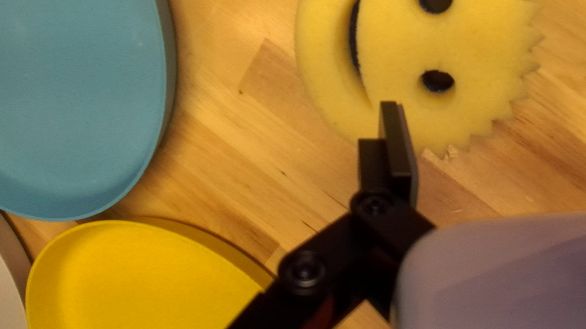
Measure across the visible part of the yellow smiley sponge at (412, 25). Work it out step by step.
Physical size ≈ 9.5 cm
Endpoints: (298, 10), (536, 43)
Apparent size = √((536 - 298)² + (43 - 10)²) = 240 px
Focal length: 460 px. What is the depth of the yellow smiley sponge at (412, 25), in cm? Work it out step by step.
Distance from the camera = focal length · physical size / apparent size = 460 · 9.5 / 240 = 18.2 cm
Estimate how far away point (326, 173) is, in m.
0.26
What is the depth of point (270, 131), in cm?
26.2
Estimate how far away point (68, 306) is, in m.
0.36
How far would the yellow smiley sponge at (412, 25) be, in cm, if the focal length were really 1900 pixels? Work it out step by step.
Distance from the camera = focal length · physical size / apparent size = 1900 · 9.5 / 240 = 75.2 cm
